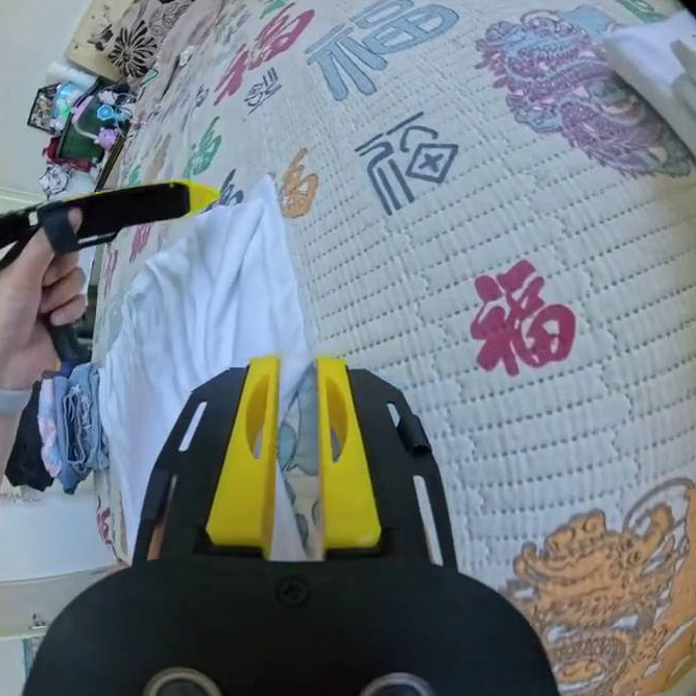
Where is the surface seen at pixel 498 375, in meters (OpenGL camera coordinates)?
(0.061, -0.010, -0.111)

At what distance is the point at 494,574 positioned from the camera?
0.10m

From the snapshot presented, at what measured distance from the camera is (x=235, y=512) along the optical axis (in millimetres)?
58

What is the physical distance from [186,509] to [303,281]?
0.14 m

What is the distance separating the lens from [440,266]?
0.13 meters

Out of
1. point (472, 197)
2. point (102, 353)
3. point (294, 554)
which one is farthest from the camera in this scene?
point (102, 353)

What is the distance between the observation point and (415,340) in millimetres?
133

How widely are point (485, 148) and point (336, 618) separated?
0.589 feet

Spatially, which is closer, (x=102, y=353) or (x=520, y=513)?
(x=520, y=513)

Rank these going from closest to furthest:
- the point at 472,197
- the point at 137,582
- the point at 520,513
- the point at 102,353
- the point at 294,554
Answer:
the point at 137,582 < the point at 520,513 < the point at 472,197 < the point at 294,554 < the point at 102,353

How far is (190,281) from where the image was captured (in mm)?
250

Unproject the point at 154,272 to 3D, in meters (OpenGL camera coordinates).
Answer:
(-0.224, 0.094, -0.291)

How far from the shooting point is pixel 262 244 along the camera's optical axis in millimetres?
197

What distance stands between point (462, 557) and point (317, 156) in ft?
0.81

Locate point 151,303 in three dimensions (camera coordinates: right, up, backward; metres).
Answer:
(-0.246, 0.061, -0.314)

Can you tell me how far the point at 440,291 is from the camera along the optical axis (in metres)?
0.13

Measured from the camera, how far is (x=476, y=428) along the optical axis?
11.4 cm

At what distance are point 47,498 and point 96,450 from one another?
83.84 inches

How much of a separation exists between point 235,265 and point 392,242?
0.12 meters

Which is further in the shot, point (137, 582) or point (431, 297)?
point (431, 297)

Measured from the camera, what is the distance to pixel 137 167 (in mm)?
584

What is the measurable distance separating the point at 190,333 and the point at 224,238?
9.1 centimetres
